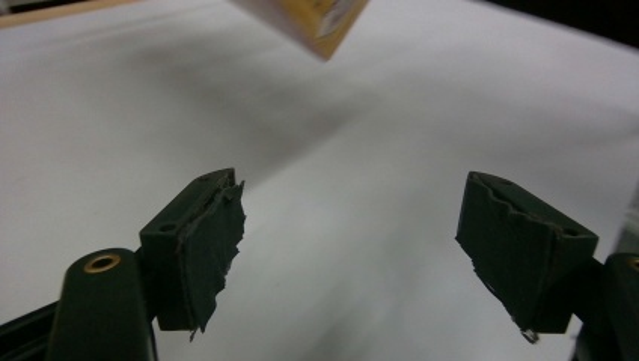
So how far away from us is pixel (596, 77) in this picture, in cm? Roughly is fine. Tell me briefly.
Roughly 31 centimeters.
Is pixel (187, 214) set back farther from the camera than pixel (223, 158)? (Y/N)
N.
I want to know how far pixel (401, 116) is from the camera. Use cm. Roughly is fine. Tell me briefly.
25 centimeters or so.
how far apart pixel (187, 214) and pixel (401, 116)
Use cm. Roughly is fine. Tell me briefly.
Close to 21 centimeters.
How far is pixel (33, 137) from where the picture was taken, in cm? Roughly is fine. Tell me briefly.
Maybe 22 centimeters.
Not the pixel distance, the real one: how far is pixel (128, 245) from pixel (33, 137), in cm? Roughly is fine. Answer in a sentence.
My estimate is 12 centimeters.
